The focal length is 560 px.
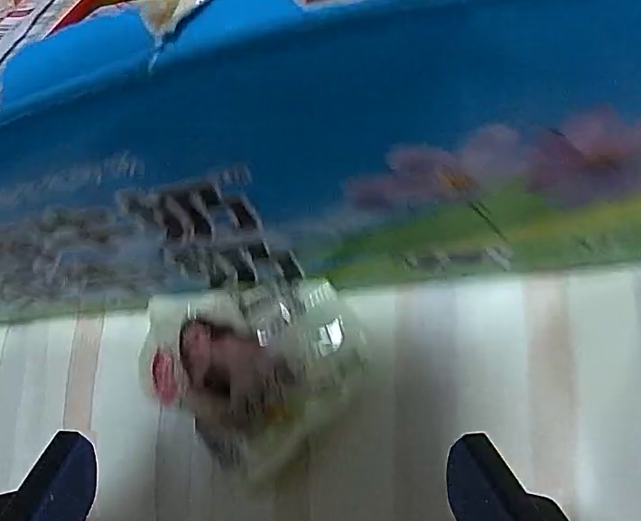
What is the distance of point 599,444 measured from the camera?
0.115 meters

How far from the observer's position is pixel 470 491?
9.4 cm

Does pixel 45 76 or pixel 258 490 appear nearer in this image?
pixel 45 76

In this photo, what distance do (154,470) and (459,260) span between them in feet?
0.320

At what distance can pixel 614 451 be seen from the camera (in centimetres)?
11.3

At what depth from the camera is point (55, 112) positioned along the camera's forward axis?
7.2cm

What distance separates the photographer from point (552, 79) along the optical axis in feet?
0.223

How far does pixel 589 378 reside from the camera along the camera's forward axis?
0.398ft

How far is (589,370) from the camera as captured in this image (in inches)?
4.79

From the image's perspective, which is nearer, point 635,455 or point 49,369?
point 635,455

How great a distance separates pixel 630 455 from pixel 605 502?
0.49 inches

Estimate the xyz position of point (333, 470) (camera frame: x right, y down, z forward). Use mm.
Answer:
(4, 51, 129)

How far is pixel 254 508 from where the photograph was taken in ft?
0.425

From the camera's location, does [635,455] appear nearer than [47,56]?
No

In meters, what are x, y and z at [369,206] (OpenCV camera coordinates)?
(0.009, -0.010, 0.102)

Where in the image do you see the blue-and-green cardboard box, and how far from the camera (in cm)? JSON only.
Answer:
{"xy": [365, 132], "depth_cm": 8.1}

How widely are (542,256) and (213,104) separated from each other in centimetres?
8.7

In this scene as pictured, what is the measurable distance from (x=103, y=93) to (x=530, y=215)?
8.1 cm
